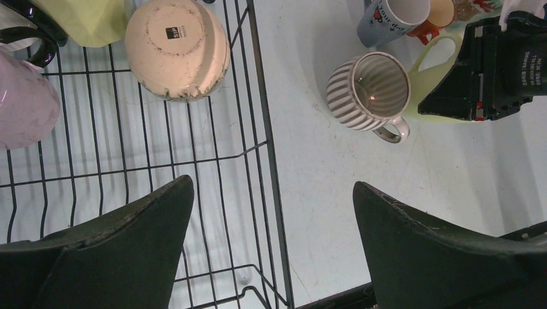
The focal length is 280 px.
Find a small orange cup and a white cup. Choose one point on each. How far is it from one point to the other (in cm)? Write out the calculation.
Small orange cup: at (441, 17), depth ~ 40.9 cm
White cup: at (393, 16), depth ~ 34.4 cm
Gap across the image ~ 10.5 cm
Depth gap = 40.9 - 34.4 = 6.5 cm
Total distance = sqrt(gap across the image**2 + depth gap**2) = sqrt(10.5**2 + 6.5**2) = 12.3 cm
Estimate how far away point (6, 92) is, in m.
0.212
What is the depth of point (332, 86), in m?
0.365
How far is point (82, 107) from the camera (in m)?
0.323
